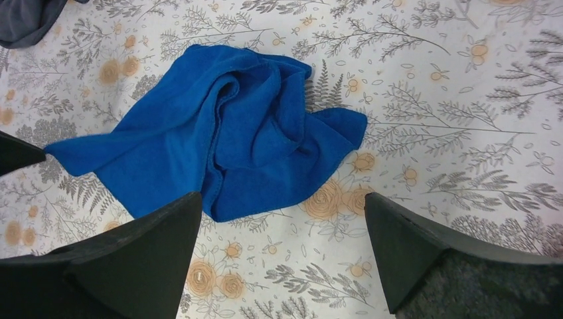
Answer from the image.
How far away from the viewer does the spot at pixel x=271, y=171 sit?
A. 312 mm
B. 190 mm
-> A
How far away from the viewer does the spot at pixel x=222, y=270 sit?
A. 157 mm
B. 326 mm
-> B
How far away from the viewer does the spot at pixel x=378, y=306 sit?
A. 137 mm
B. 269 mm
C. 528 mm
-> B
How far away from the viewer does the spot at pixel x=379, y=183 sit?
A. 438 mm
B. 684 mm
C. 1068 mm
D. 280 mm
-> D
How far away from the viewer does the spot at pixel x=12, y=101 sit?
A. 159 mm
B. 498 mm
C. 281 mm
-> B
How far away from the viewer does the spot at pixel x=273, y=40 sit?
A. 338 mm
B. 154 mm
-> A
